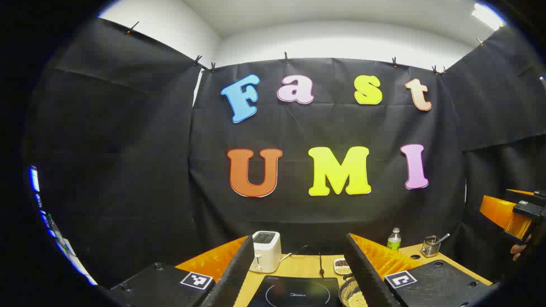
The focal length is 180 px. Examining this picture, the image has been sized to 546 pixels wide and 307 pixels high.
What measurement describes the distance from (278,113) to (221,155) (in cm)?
41.4

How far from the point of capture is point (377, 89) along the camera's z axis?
2.996ft

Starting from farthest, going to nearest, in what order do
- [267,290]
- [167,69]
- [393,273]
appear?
[167,69] → [267,290] → [393,273]

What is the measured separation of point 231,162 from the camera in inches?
38.29

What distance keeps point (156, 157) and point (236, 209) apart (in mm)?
537

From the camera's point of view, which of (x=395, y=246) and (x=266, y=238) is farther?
(x=266, y=238)

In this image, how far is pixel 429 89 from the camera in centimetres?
76.9

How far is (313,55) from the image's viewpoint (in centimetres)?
111.8

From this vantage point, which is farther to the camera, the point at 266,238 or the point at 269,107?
the point at 269,107

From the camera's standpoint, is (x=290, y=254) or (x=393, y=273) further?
(x=290, y=254)

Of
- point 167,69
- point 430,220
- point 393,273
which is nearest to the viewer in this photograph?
point 393,273

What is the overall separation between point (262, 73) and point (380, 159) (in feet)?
3.074

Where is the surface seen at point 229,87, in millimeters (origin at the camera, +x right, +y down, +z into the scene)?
(-302, -493, 1093)

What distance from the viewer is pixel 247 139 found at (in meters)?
0.999

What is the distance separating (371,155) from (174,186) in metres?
1.088

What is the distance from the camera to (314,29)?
5.744ft

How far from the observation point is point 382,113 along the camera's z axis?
88.9 centimetres

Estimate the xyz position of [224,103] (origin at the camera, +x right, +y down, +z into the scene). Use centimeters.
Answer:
(-31.6, -36.0, 106.9)

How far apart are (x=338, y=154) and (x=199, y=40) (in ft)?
7.204

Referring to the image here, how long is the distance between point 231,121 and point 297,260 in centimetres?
91.8

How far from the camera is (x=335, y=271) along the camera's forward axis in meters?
0.523

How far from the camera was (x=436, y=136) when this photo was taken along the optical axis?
2.333ft

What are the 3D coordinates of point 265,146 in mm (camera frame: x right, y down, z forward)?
(-43, -42, 976)
